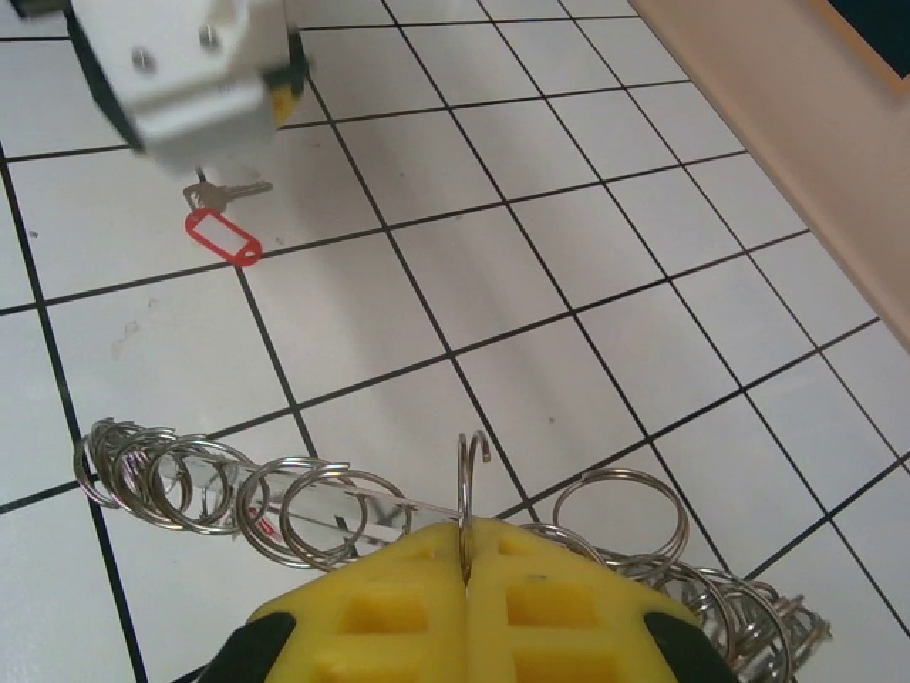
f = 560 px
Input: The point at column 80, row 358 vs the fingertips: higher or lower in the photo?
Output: The point at column 80, row 358 is higher in the photo.
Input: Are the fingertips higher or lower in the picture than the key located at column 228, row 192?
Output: The fingertips are lower in the picture.
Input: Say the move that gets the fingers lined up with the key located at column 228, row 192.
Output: 0.147 m to the left and 0.002 m up, then it's aligned.
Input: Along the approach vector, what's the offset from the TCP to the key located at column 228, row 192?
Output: The key located at column 228, row 192: 0.292 m.
